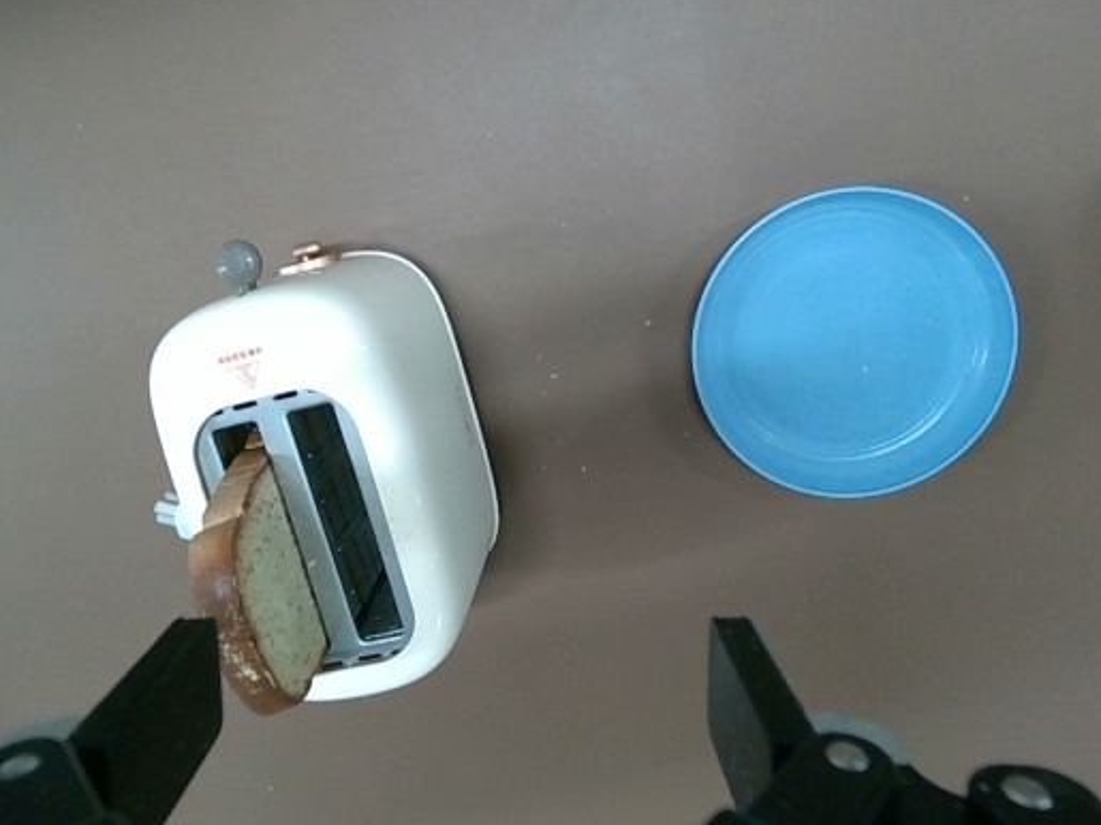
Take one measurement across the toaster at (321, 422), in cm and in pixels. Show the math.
True size ≈ 27.1 cm
Opposite edges: (312, 244), (337, 696)
Size in pixels = √((337 - 312)² + (696 - 244)²) = 453 px
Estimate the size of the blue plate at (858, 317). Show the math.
True size ≈ 19.9 cm
Opposite edges: (693, 343), (1016, 343)
Size in pixels = 1016 - 693 = 323 px
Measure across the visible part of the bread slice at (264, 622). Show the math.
True size ≈ 10.7 cm
Opposite edges: (218, 485), (292, 706)
Size in pixels = √((292 - 218)² + (706 - 485)²) = 233 px
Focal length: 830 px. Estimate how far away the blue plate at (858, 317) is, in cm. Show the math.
Distance = focal length · true size / size in pixels = 830 · 19.9 / 323 = 51.1 cm
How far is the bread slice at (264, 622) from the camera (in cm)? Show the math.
Distance = focal length · true size / size in pixels = 830 · 10.7 / 233 = 38.1 cm
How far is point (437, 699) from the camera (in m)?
0.618
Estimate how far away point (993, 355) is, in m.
0.519
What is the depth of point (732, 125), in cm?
52.0
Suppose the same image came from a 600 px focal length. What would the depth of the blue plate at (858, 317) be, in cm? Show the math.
Distance = focal length · true size / size in pixels = 600 · 19.9 / 323 = 37.0 cm
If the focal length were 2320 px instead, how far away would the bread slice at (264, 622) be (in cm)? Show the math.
Distance = focal length · true size / size in pixels = 2320 · 10.7 / 233 = 106.5 cm
